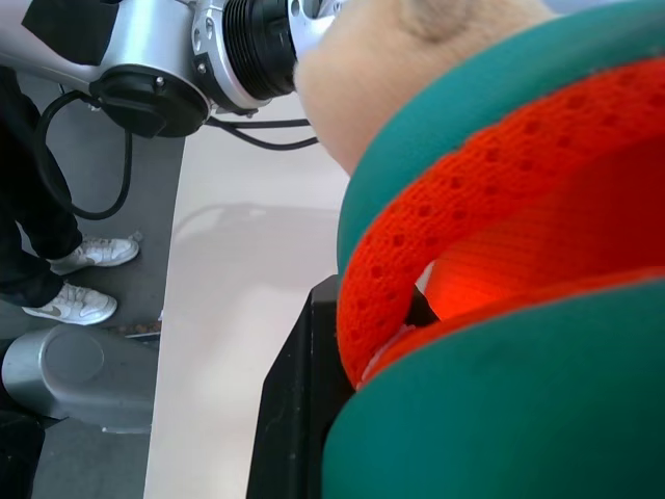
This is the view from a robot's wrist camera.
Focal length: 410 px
The distance from the camera to the spot at pixel (326, 404) is 6 cm.
In camera coordinates, the spot at pixel (204, 111) has a depth of 24 cm.
The spot at pixel (175, 93) is farther from the camera than the spot at pixel (299, 386) by 16 cm.
Relative to the camera, the spot at pixel (333, 326) sits at a depth of 7 cm.
From the look of it, the spot at pixel (117, 98) is 22 cm from the camera.
The photo places the spot at pixel (445, 452) at a depth of 5 cm.
The estimated distance from the spot at pixel (445, 452) to the spot at pixel (117, 98) is 24 cm.
Measured in 3D, the distance from the spot at pixel (299, 386) to the spot at pixel (204, 111) is 22 cm.
